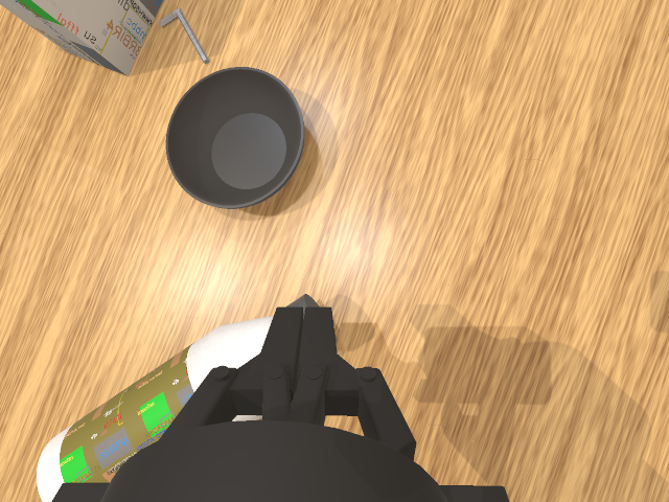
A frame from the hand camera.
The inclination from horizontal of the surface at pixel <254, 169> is 0 deg.
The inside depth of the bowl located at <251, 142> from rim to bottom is 23 mm.
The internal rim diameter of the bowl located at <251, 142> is 80 mm.
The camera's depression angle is 79 deg.
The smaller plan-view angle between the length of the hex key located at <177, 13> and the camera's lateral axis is 60 deg.
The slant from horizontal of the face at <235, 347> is 34 deg.
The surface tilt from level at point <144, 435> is 4 deg.
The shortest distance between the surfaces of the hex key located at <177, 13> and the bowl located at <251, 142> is 34 mm.
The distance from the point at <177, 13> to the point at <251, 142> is 108 mm.
